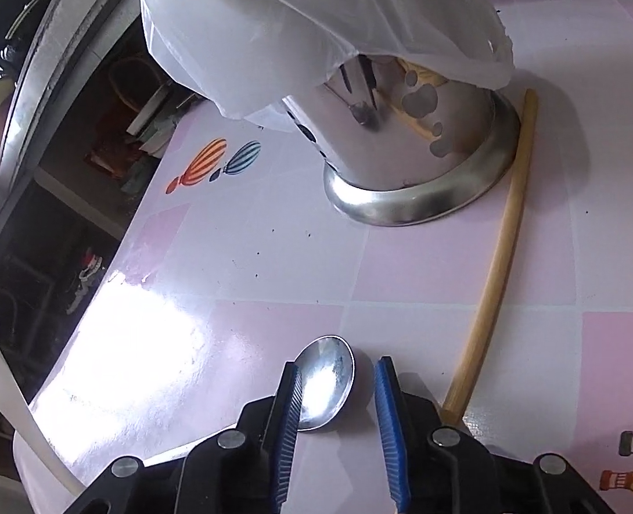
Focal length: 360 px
The camera sees the spot at (468, 182) at a depth of 15 cm.
From the lens, the spot at (336, 3) is about 8 cm away.
The picture puts the spot at (258, 72) at a depth of 11 cm.
The metal spoon @ (326, 384) has a depth from the camera of 14 cm.
The spot at (258, 366) is at a depth of 17 cm.
In this image, the depth of the spot at (629, 392) is roughly 8 cm.
The z-distance from the camera to the spot at (240, 367) is 18 cm.
From the metal spoon @ (326, 384) to the spot at (629, 392) it is 12 cm.
